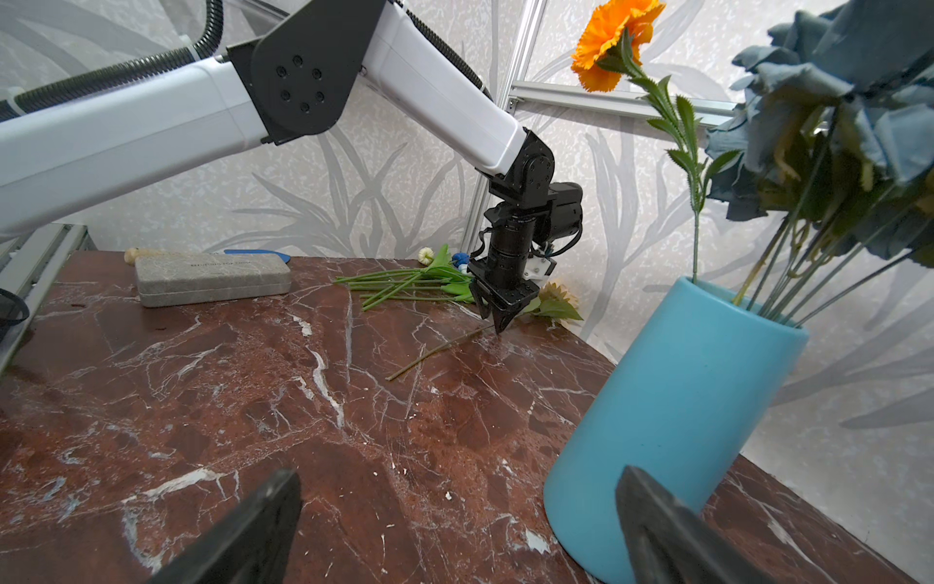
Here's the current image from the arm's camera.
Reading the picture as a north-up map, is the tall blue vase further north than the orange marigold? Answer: No.
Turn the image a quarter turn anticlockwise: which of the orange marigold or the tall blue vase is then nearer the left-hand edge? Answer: The orange marigold.
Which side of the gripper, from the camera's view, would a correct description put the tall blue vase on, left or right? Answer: Right.
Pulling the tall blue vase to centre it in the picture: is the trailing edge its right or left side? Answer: Right.
